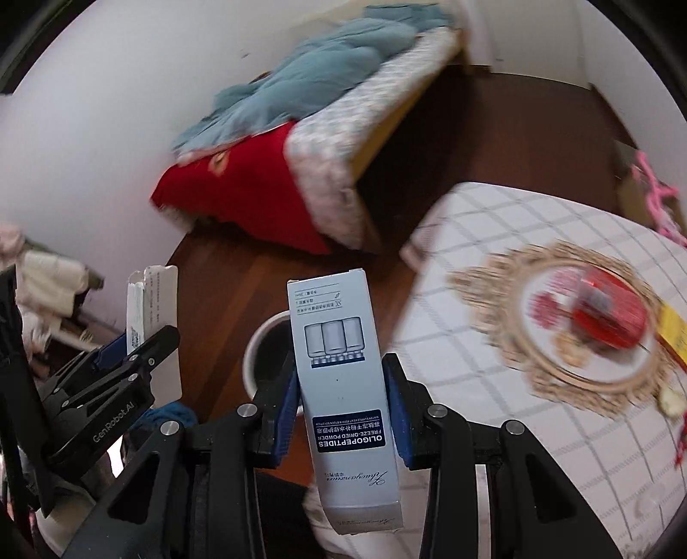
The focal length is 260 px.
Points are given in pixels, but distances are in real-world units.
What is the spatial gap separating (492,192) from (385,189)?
0.783 m

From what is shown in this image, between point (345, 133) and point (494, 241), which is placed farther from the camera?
point (345, 133)

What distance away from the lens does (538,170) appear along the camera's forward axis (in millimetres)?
803

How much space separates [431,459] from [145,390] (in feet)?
0.512

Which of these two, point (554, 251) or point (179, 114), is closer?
point (554, 251)

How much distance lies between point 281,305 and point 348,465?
93.9cm

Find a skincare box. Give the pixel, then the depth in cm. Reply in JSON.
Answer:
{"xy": [344, 387], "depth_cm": 9.7}

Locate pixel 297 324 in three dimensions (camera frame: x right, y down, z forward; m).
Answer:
(-0.018, 0.013, 0.105)

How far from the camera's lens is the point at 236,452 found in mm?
57

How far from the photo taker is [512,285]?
27.3cm

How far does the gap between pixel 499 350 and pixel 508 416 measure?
0.240ft

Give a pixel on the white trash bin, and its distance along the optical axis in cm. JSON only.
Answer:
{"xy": [264, 344], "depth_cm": 63.4}

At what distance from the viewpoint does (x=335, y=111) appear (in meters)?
0.635

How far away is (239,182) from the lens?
0.800m

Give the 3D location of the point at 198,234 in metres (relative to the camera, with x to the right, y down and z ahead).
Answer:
(-0.996, -0.400, 1.624)

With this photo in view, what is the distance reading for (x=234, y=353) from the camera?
38.66 inches

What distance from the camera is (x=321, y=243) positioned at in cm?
86.2

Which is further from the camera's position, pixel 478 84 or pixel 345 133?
pixel 478 84

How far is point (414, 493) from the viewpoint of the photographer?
0.208 m
